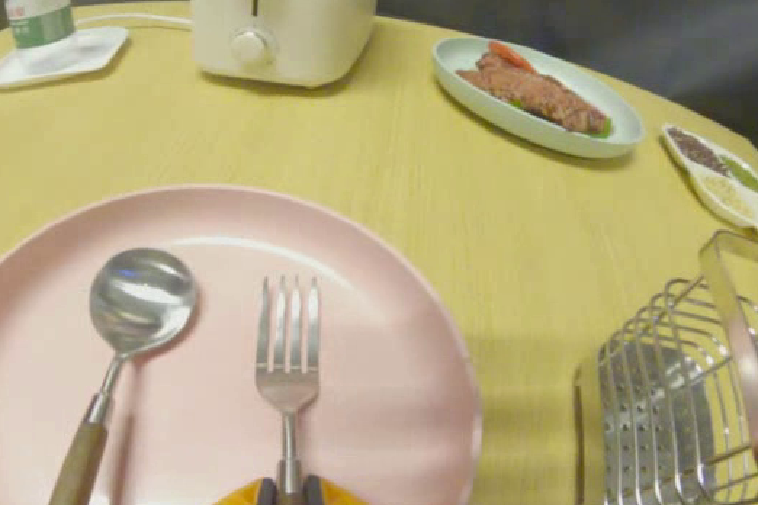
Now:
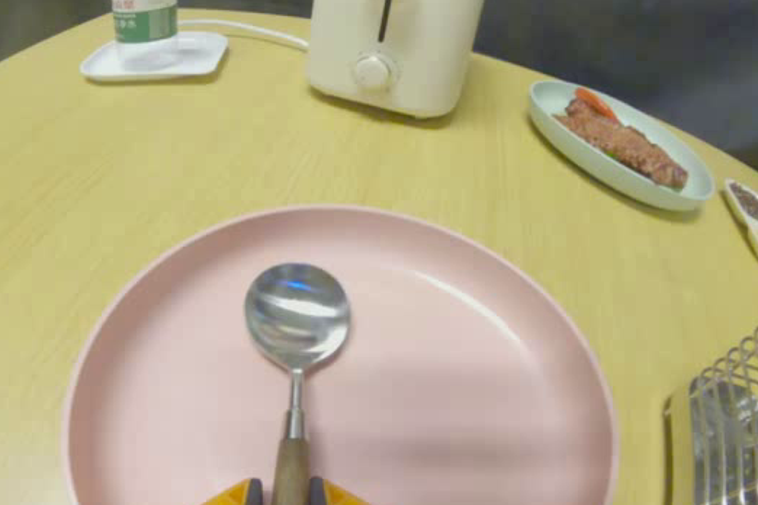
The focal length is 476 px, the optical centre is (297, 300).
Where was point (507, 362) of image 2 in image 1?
[368, 334]
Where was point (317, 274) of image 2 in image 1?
[161, 258]
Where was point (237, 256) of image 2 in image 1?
[93, 243]
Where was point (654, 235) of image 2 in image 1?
[572, 186]
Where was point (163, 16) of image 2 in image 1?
[56, 18]
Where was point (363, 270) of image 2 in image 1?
[218, 249]
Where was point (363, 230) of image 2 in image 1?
[214, 208]
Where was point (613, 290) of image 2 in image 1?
[516, 249]
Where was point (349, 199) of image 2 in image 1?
[220, 178]
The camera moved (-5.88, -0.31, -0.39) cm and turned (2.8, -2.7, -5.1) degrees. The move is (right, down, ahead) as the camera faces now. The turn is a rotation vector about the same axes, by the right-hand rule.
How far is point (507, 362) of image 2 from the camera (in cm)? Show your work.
Same point in image 1: (368, 334)
Lens distortion: too large to triangulate
Depth: about 20.3 cm
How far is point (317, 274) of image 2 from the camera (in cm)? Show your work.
Same point in image 1: (161, 258)
Lens distortion: small
Without the rotation = (161, 258) rotated by (-2.8, 2.7, 5.1) degrees = (189, 271)
Disparity in x = 189 - 317 = -128 px
Pixels from centre = 189 - 297 = -108 px
Depth = (focal length * move right - pixels from centre * move ahead) / disparity = (476 * (-5.88) - (-108) * (-0.39)) / (-128) = (-2798.88 - 42.12) / (-128) = -2841 / (-128) = 22.2 cm
